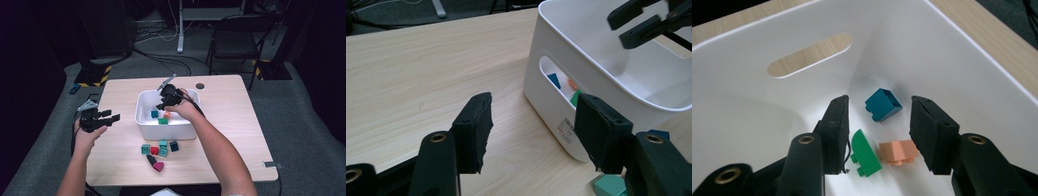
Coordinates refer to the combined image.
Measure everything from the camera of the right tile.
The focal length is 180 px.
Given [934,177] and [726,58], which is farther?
[934,177]

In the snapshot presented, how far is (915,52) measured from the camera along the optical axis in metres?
0.166

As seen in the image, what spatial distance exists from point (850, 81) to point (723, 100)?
13.7 cm

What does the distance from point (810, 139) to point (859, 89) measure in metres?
0.186

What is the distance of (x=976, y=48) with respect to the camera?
0.362 ft

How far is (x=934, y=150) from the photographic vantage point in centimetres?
7.3

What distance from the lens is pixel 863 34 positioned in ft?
0.572

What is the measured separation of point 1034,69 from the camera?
0.900 ft

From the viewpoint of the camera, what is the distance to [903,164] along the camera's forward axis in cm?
21.6

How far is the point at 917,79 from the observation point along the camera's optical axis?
184 millimetres

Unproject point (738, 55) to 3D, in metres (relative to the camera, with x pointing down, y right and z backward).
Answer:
(-0.031, -0.092, -0.129)

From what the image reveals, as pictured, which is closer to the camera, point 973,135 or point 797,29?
point 973,135

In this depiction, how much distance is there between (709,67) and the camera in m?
0.121

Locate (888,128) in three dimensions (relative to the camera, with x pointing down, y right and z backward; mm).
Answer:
(41, 31, -234)

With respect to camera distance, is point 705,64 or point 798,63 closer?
point 705,64

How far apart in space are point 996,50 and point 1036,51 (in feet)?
0.203

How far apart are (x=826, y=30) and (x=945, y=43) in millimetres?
96
